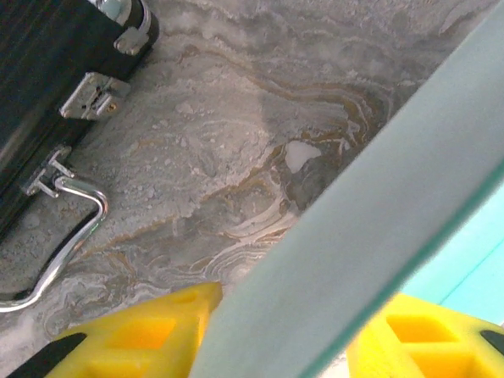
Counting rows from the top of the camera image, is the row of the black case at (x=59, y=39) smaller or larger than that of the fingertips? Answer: smaller
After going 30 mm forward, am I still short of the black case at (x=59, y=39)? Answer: yes
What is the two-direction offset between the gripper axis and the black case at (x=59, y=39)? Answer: left 0.093 m, up 0.064 m
